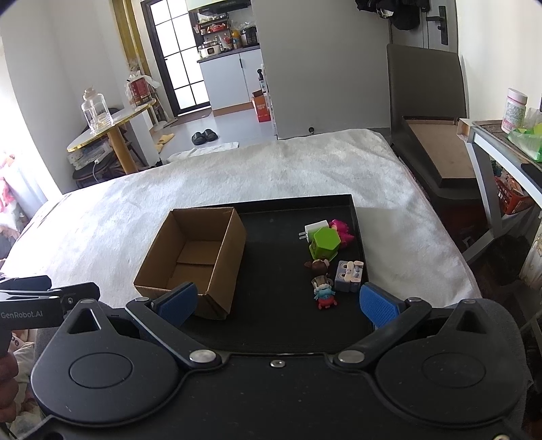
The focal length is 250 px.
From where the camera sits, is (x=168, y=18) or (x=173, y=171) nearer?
(x=173, y=171)

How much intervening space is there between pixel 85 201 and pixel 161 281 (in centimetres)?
79.0

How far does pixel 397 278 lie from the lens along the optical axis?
40.3 cm

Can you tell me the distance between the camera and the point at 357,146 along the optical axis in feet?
2.480

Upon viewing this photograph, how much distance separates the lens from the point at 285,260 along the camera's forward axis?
483mm

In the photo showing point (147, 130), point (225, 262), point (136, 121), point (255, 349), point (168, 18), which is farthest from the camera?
point (168, 18)

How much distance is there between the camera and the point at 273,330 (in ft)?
1.251

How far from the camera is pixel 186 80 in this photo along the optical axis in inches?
109.98

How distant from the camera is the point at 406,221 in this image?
0.490 metres

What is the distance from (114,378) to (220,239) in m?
0.500

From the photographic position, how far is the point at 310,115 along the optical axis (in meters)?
1.686

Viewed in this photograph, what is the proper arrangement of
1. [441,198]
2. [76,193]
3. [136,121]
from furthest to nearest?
1. [136,121]
2. [76,193]
3. [441,198]

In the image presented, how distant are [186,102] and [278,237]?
10.662 feet

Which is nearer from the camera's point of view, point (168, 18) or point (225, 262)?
point (225, 262)

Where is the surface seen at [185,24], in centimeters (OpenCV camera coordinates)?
(-115.5, -247.4, 226.0)

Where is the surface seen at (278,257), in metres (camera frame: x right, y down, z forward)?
(0.002, 0.067, 0.490)

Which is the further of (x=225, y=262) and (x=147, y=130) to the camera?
(x=147, y=130)

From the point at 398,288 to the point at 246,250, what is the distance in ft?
0.998

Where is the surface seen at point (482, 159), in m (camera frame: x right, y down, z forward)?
(0.429, -0.133, 0.387)

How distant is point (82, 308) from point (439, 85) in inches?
45.25

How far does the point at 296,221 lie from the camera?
1.813 ft

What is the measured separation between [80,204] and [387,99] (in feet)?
6.548

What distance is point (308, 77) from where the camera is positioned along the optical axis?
4.879 feet
